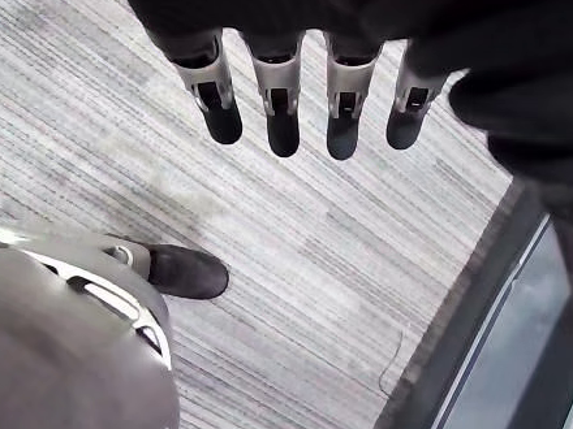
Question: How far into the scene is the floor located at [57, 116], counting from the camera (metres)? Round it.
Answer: Roughly 0.54 m.

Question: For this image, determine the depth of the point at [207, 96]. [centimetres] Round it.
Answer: Roughly 16 cm.

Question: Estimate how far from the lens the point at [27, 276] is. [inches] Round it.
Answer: Roughly 6 in.

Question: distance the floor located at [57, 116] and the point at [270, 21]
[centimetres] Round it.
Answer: Roughly 53 cm.

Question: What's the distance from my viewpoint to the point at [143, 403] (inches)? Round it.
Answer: Roughly 6 in.

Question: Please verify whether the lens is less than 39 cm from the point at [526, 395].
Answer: No.

